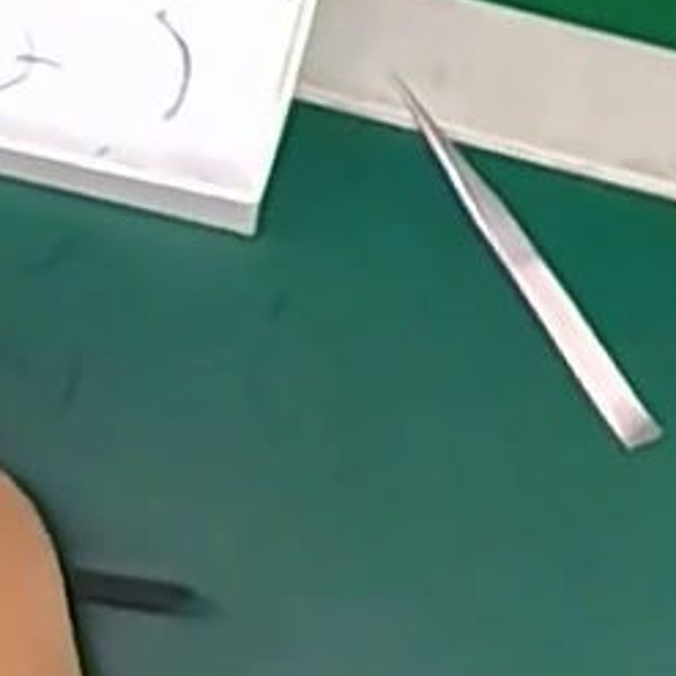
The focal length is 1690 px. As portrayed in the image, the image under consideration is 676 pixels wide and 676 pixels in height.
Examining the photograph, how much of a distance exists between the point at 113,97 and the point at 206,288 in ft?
0.18

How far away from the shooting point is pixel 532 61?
0.44 meters

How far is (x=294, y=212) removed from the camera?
1.404 feet

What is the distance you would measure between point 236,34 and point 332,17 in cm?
2.6

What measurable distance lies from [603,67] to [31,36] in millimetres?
151

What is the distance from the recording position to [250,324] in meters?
0.42

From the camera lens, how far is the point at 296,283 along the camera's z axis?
0.42 meters

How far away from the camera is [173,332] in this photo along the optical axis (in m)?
0.42

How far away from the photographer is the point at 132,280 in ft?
1.38

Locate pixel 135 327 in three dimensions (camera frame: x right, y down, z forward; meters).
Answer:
(-0.050, -0.003, 0.420)

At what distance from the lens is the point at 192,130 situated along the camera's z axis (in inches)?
17.03

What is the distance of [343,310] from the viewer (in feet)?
1.39

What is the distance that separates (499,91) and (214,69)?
75 millimetres

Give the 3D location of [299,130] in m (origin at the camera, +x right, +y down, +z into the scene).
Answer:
(-0.010, -0.054, 0.435)

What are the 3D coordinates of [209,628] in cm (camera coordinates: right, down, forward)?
(-3.1, 6.9, 41.2)

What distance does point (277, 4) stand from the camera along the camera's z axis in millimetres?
443
